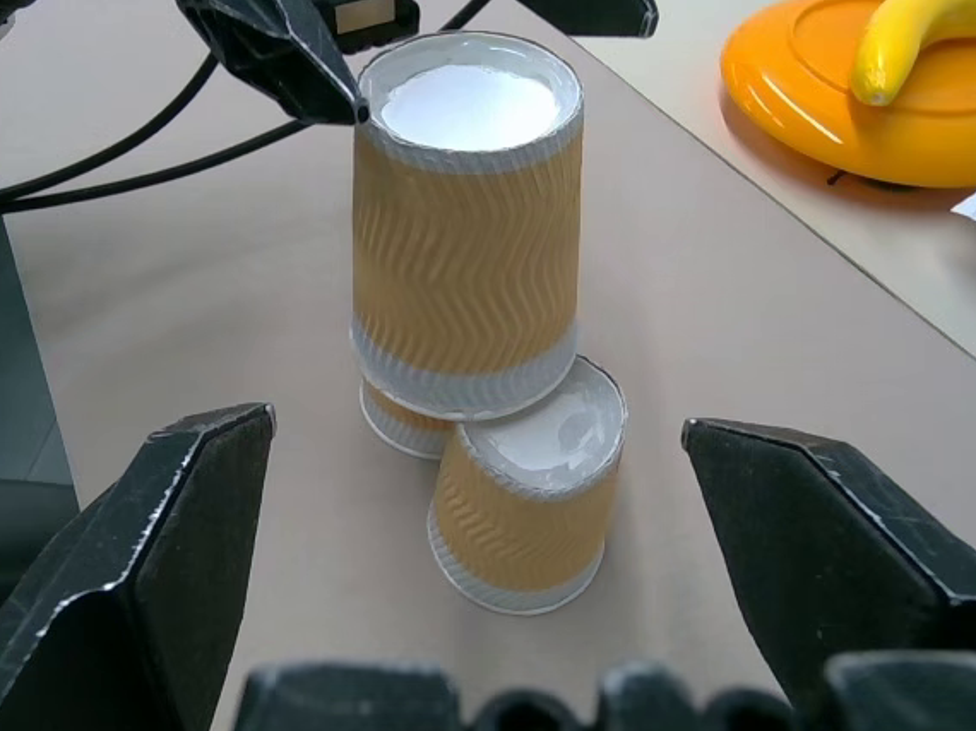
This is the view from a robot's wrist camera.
true width of the cup at pixel <468, 146>	0.059 meters.
the cup at pixel <468, 146> observed depth	0.147 meters.
the cup at pixel <468, 146> major axis length	0.103 meters.
